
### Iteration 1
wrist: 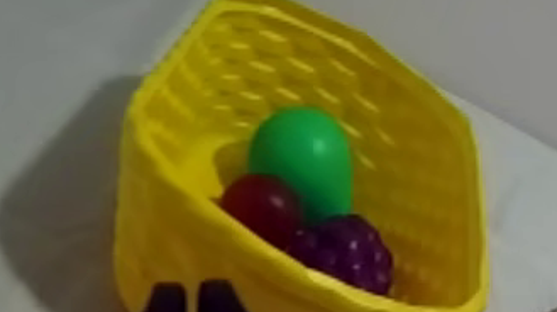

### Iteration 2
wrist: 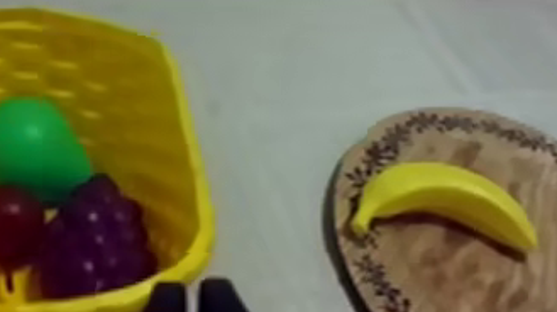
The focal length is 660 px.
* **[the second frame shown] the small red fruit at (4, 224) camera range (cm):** 34.4
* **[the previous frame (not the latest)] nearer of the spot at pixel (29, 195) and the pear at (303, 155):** spot at pixel (29, 195)
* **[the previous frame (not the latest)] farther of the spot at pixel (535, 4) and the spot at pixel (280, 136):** spot at pixel (535, 4)
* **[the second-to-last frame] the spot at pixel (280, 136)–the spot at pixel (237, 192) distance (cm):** 5.1
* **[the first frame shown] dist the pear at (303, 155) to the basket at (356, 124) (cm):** 6.1
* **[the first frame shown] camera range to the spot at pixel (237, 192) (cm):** 37.3
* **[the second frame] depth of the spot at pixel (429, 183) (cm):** 42.4
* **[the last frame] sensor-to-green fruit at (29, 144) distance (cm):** 37.9
